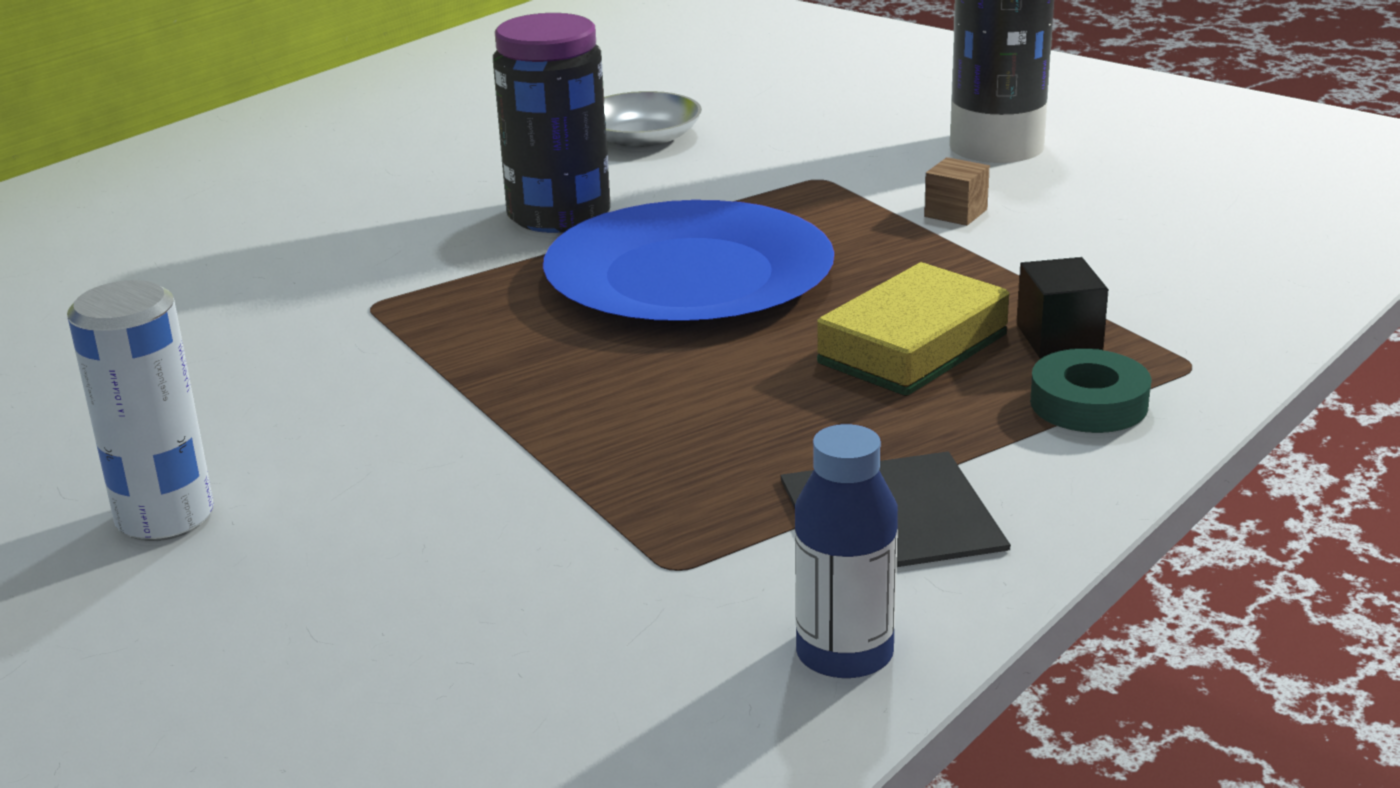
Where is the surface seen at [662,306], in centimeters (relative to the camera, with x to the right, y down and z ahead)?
(-2.5, -5.8, 117.0)

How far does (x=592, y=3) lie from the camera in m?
1.817

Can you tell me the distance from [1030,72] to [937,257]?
0.216 m

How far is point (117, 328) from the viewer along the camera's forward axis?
2.902ft

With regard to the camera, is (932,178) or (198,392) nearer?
(198,392)

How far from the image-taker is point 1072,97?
152.1cm

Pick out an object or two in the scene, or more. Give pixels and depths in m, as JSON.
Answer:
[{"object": "block", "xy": [956, 191], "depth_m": 1.279}, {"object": "can", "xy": [141, 408], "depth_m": 0.908}]

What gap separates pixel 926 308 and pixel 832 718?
1.195ft

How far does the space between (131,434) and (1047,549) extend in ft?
1.571

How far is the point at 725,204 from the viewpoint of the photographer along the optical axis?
1.294m

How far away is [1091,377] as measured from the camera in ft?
3.464

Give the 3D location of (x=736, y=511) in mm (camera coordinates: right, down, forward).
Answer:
(20, 64, 956)

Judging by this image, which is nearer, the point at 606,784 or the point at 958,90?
the point at 606,784

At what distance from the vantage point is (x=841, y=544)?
79.1 centimetres

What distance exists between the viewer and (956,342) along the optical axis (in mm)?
1084

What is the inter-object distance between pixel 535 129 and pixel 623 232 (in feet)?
0.315

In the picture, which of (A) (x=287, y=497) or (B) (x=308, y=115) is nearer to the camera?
(A) (x=287, y=497)

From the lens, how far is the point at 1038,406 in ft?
3.393
